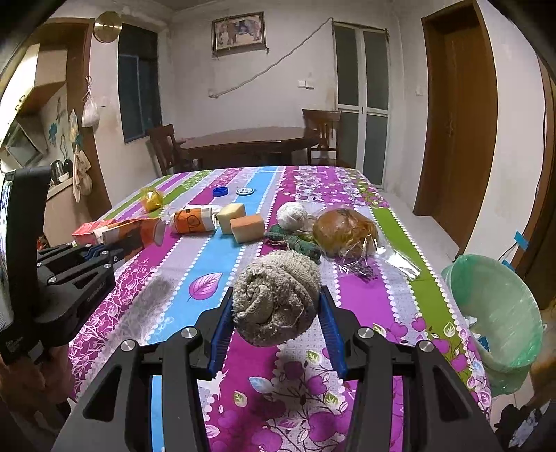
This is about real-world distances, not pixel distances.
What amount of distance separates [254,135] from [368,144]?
1.497m

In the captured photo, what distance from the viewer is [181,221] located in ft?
1.117

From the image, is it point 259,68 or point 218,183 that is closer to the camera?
point 218,183

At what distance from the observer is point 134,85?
1.347 meters

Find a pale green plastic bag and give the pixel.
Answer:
(493, 313)

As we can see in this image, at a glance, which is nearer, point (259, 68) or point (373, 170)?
point (259, 68)

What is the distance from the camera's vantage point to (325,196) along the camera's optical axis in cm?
46.5

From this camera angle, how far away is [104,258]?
0.442 feet

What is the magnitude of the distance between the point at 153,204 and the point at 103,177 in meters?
1.309

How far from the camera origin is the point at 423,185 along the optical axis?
5.687 feet

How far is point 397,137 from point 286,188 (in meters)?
2.305

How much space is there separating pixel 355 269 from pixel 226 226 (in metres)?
0.206

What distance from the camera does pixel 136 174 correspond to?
5.244ft

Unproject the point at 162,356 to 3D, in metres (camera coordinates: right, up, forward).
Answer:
(-0.043, -0.044, 0.062)

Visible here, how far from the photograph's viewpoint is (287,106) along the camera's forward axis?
200.9 cm

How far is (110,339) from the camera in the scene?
0.169 meters

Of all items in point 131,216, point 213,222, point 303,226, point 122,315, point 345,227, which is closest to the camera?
point 122,315

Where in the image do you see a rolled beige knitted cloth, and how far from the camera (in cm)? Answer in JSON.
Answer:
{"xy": [276, 299], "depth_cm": 9.7}

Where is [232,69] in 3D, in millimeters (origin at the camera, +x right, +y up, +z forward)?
(-501, 1861, 1793)
